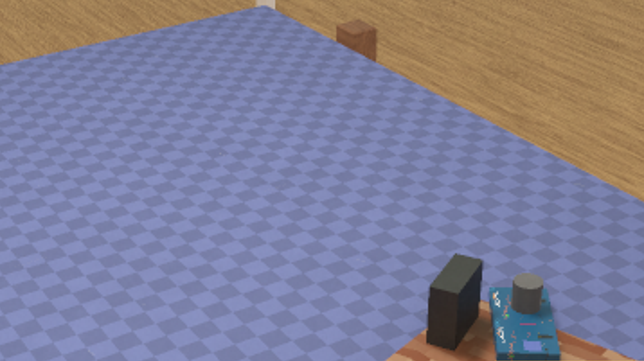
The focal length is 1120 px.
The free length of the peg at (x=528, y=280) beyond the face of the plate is 0.027 metres.
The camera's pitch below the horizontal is 27 degrees.
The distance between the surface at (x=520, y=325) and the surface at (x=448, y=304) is 0.076 metres.
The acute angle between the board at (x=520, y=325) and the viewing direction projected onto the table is 3 degrees.
